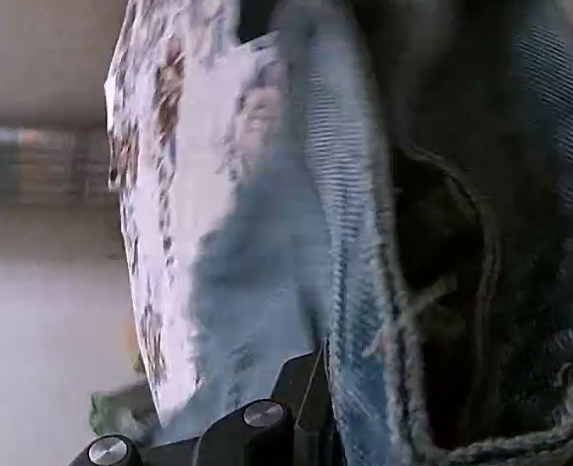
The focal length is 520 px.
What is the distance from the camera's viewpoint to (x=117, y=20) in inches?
63.06

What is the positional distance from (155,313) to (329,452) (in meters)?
0.855

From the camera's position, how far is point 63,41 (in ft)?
5.335

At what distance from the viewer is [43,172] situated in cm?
200.3

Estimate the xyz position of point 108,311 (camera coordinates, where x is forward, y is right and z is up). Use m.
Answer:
(2.170, -0.785, -0.342)

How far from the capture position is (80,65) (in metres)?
1.740

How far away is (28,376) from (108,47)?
1.292m

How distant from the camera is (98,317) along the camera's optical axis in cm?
214.1

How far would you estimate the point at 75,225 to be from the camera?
2.283m

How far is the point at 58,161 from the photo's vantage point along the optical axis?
6.496ft

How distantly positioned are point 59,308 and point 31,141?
686 mm

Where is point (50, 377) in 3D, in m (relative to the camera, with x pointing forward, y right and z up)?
(1.938, -0.992, -0.589)

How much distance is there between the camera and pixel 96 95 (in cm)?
189.7

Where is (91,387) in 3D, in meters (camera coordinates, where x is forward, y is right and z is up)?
(1.992, -0.826, -0.630)

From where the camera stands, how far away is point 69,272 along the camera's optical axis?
217.8cm
